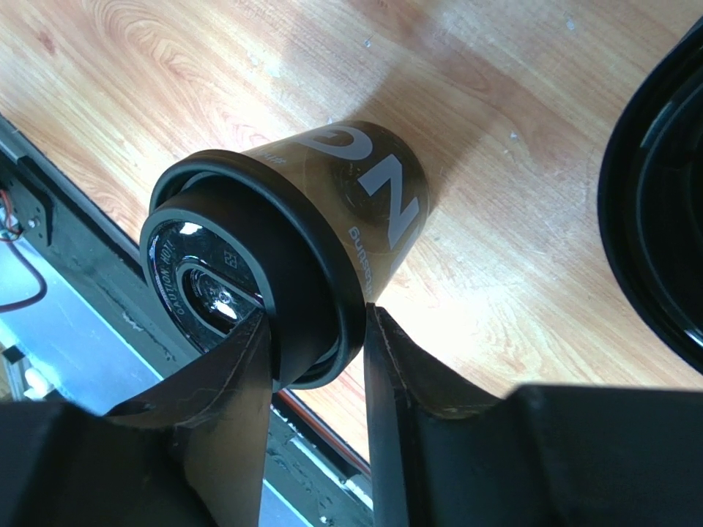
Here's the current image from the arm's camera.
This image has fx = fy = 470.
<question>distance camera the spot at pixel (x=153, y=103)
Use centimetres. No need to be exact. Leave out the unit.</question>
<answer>28</answer>
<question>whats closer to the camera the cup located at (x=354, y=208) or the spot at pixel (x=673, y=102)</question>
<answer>spot at pixel (x=673, y=102)</answer>
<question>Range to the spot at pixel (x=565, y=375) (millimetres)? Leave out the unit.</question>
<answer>225</answer>
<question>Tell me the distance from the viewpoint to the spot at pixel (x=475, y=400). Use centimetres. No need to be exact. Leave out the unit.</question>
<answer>8</answer>
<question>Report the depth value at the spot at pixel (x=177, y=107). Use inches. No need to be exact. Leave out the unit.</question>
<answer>11</answer>
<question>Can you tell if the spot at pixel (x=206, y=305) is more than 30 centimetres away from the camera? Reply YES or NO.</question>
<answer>NO</answer>
